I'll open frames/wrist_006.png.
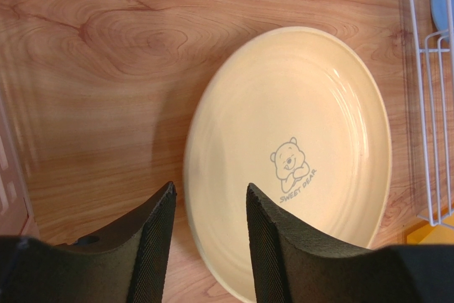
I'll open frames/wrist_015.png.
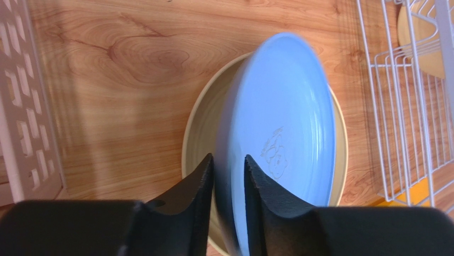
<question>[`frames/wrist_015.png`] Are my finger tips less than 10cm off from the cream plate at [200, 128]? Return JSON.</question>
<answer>{"value": true}</answer>
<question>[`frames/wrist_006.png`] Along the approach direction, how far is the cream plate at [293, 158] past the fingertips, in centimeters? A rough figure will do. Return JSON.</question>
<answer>{"value_cm": 6}</answer>
